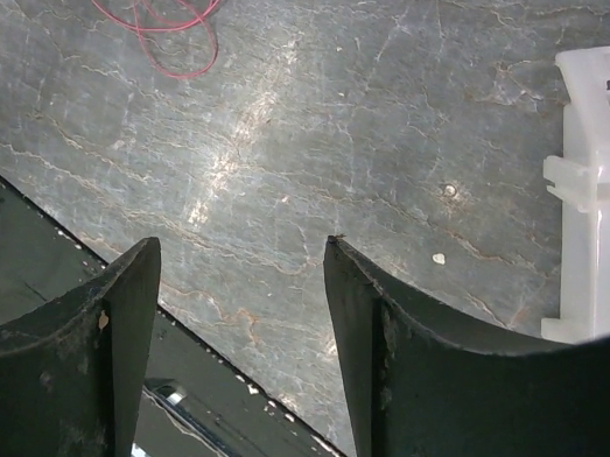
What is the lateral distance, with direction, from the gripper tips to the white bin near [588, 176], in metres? 0.133 metres to the right
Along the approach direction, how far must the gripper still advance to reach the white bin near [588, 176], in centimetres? Approx. 3.2 centimetres
